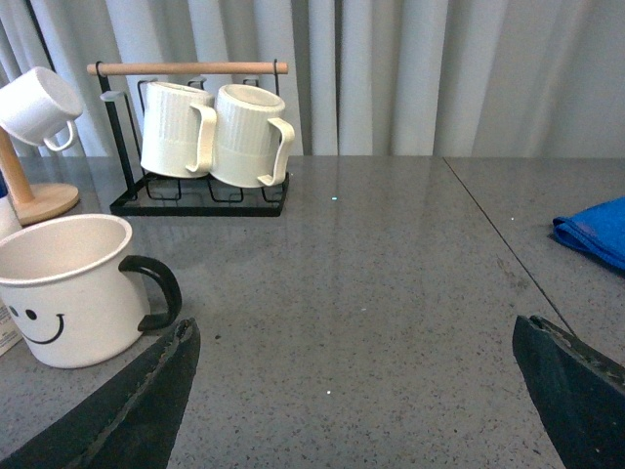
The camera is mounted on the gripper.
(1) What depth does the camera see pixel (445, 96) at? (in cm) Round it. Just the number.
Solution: 69
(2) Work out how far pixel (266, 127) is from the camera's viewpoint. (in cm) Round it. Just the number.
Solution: 42
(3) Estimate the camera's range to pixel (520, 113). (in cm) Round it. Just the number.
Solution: 70
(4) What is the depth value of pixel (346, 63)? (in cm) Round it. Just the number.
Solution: 65
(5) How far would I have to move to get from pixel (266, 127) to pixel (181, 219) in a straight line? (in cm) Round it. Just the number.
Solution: 17
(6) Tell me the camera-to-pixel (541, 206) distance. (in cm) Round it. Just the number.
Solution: 52
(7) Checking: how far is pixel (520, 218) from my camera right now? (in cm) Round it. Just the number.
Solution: 49
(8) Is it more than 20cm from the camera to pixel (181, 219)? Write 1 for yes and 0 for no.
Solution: 1
